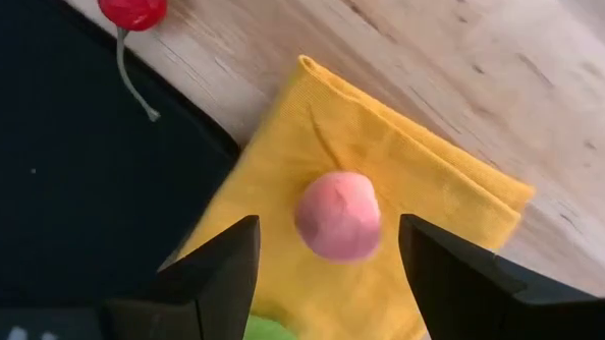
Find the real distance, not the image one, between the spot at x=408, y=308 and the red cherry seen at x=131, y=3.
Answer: 16.6cm.
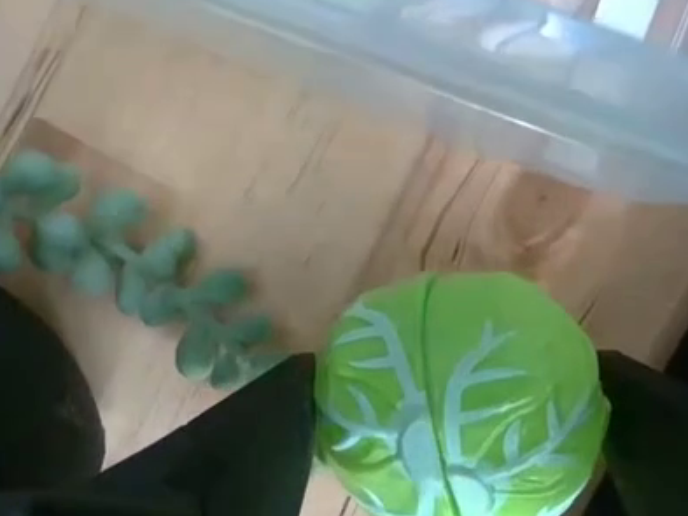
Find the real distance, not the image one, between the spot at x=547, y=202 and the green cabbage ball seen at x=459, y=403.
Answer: 5.7cm.
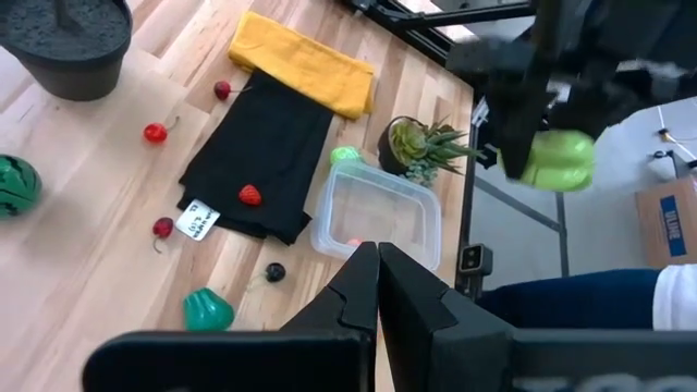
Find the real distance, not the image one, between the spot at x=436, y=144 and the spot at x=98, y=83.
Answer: 44.4cm.
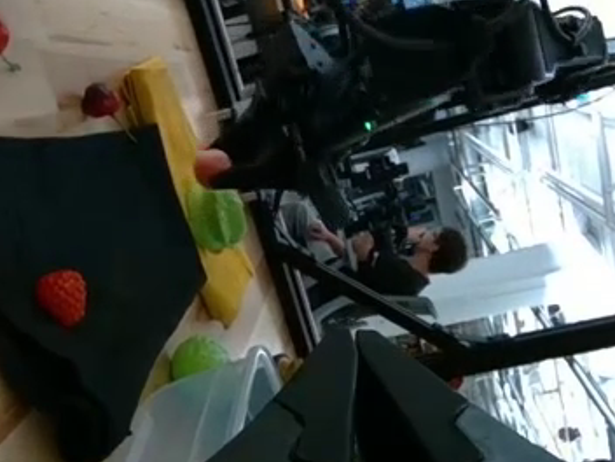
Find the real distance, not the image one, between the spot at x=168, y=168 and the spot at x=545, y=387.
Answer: 367.5cm.
